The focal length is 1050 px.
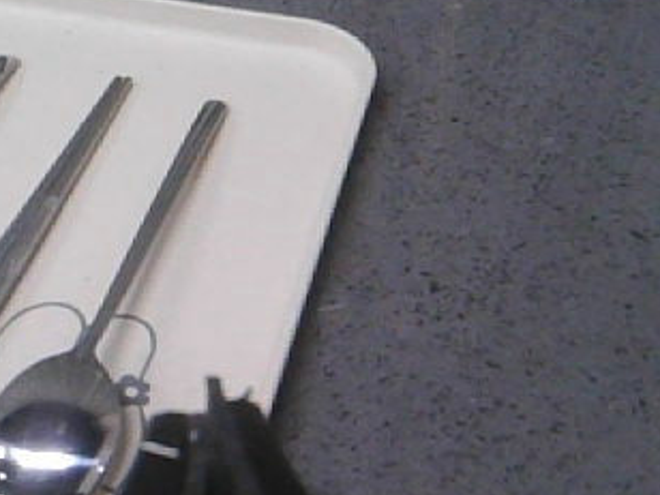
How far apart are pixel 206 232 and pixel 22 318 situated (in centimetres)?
6.7

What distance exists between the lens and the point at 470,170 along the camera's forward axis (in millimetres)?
378

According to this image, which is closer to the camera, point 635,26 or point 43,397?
point 43,397

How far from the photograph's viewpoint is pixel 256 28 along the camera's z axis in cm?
42.1

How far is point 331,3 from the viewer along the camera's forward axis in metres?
0.456

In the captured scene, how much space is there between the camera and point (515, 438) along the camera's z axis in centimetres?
29.5

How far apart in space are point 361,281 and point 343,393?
4.4 cm

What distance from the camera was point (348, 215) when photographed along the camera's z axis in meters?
0.356

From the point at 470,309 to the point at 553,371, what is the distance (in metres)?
0.031

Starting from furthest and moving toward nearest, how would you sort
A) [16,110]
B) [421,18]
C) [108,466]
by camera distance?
[421,18], [16,110], [108,466]

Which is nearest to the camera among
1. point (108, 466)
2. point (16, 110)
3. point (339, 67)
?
point (108, 466)

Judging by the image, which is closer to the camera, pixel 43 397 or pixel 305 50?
pixel 43 397

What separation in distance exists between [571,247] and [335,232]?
0.074m

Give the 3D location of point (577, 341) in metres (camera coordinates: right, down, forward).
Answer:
(0.071, 0.027, 0.322)

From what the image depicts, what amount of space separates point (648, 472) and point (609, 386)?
0.028 meters

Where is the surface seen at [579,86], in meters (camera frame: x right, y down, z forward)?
(0.094, -0.062, 0.418)

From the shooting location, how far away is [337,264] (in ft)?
1.112

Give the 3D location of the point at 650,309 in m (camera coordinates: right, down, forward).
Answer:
(0.094, 0.018, 0.333)

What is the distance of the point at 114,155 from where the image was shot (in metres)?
0.370

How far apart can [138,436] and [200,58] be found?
7.14 inches

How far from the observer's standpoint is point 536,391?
30.8 cm

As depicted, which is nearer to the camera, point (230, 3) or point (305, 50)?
point (305, 50)

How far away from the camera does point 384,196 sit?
0.365m
